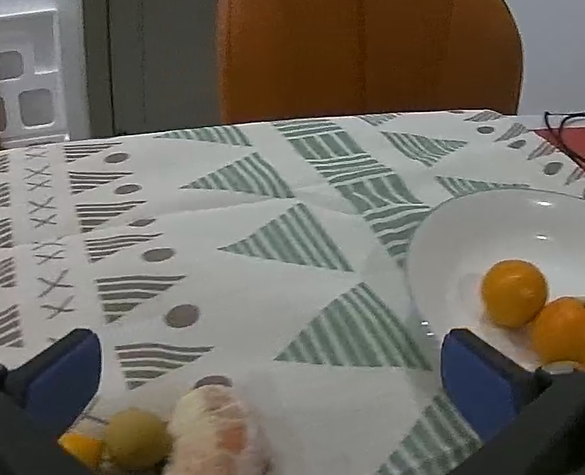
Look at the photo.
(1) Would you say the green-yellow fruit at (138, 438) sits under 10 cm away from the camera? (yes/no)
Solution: no
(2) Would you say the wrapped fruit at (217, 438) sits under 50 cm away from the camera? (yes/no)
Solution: yes
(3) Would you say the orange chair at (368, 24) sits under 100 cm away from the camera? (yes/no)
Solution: yes
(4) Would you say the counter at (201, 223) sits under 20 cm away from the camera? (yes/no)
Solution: no
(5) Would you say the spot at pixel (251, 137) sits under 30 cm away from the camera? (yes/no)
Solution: no
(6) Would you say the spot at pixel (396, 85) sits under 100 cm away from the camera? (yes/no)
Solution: yes
